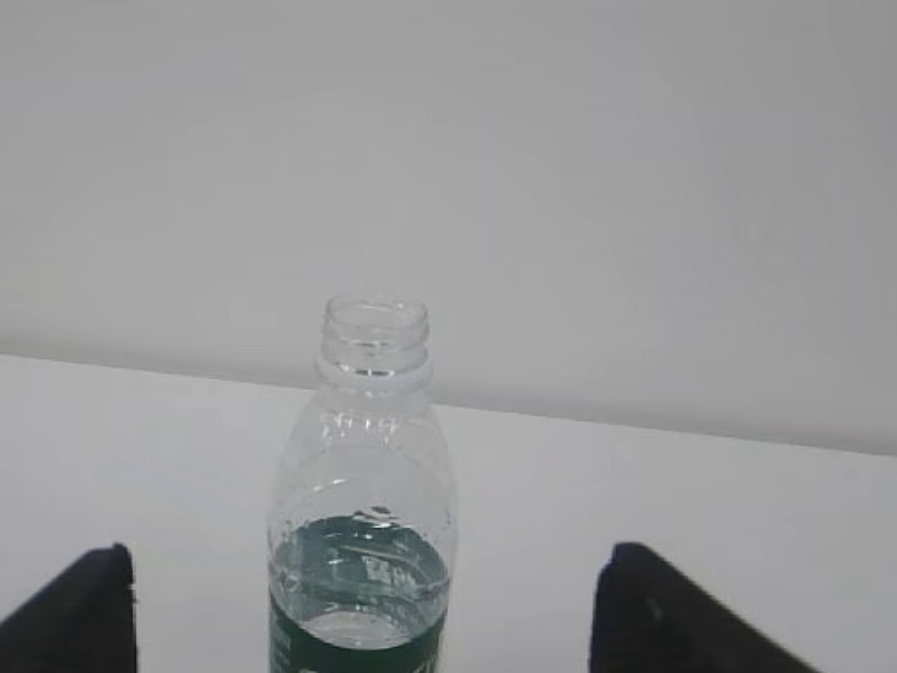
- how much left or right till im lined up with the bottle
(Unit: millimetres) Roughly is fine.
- Right: 4 mm
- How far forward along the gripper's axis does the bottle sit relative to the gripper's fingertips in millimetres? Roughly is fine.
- Approximately 110 mm
